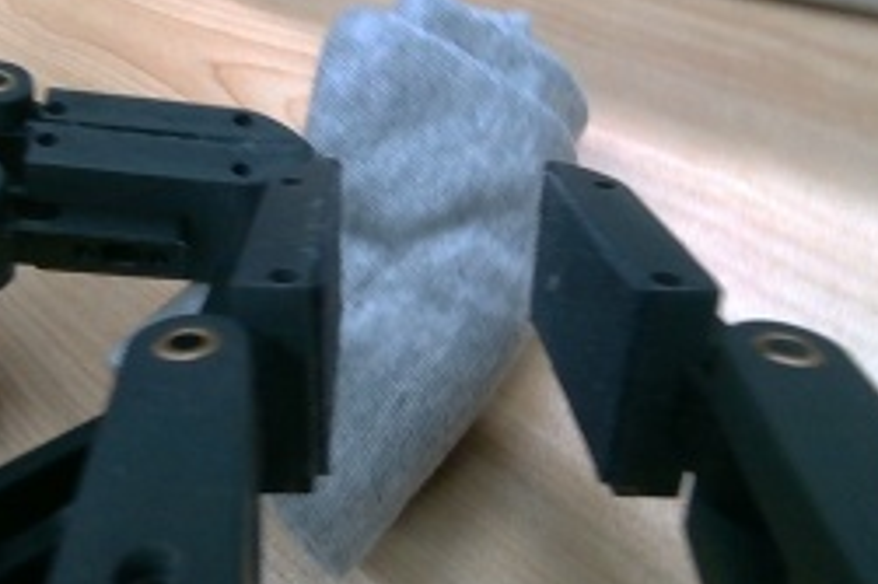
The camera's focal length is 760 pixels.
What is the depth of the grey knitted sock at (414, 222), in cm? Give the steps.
True span ≈ 7.6 cm
Opposite edges: (315, 558), (477, 11)
Apparent span = √((477 - 315)² + (558 - 11)²) = 570 px
Depth = focal length · true span / apparent span = 760 · 7.6 / 570 = 10.1 cm
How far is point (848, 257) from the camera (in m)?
0.129
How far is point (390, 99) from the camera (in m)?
0.105
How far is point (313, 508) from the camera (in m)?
0.096
